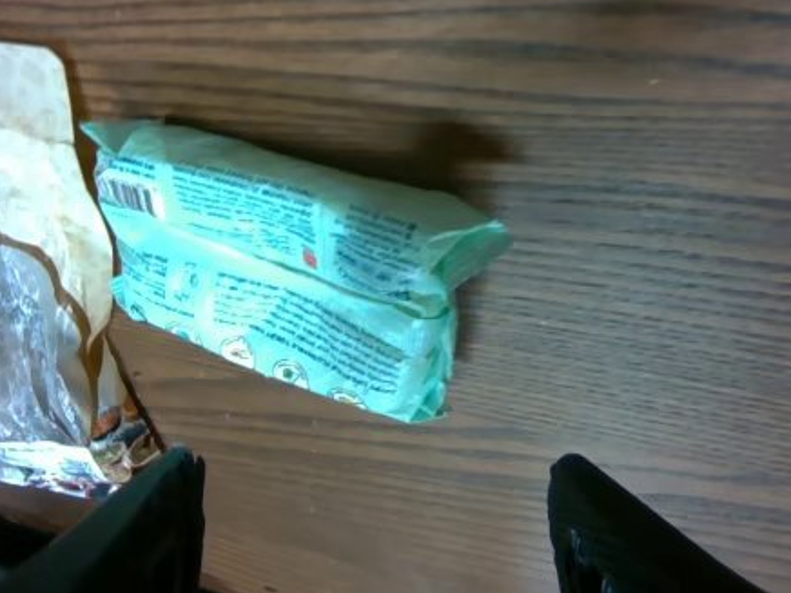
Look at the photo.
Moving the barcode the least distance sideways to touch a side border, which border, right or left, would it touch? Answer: Left
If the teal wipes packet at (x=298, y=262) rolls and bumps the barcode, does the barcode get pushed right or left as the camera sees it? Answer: Left
